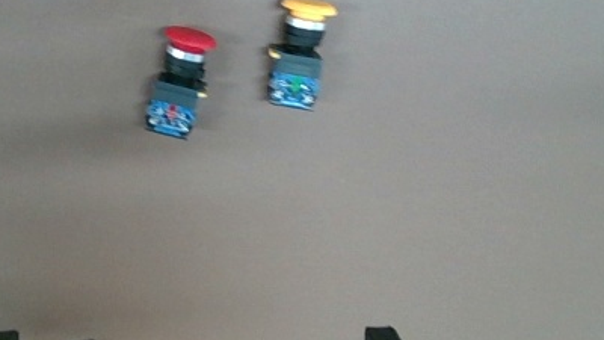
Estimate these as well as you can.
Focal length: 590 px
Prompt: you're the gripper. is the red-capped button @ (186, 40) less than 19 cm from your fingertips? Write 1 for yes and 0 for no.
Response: 0

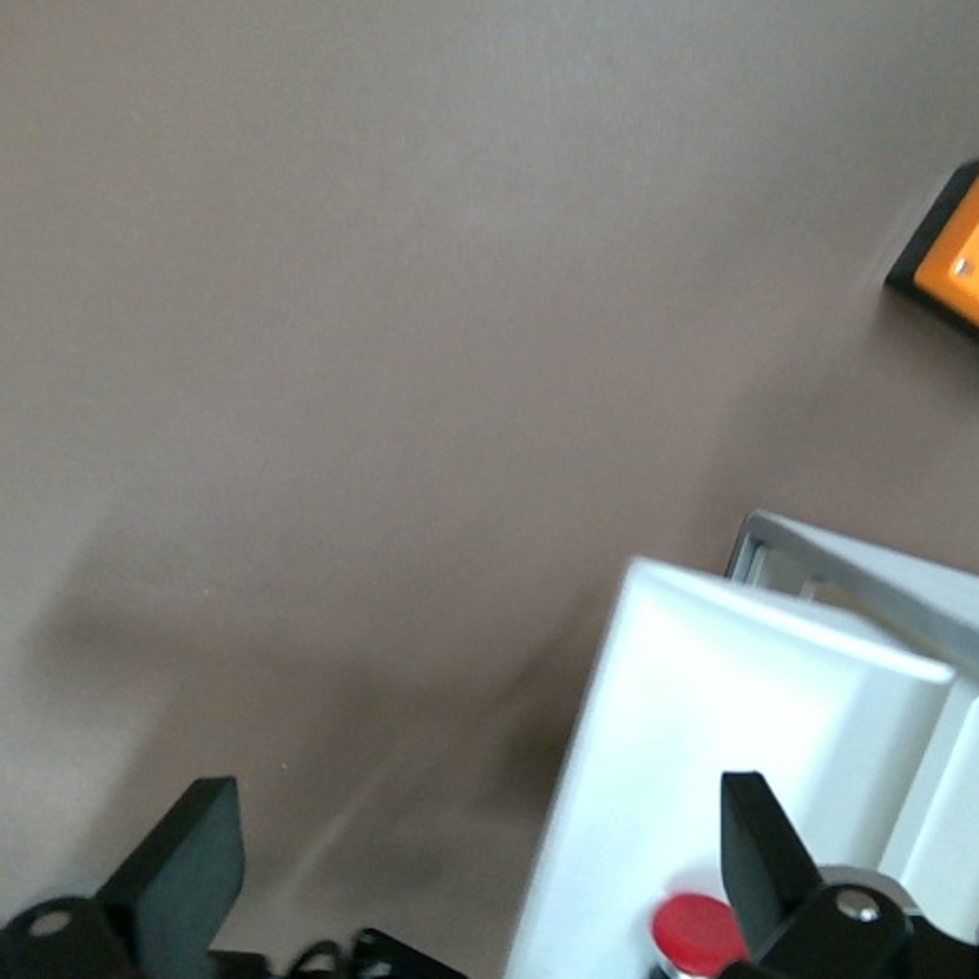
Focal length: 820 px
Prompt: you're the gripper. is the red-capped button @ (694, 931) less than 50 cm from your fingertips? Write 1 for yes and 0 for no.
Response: 1

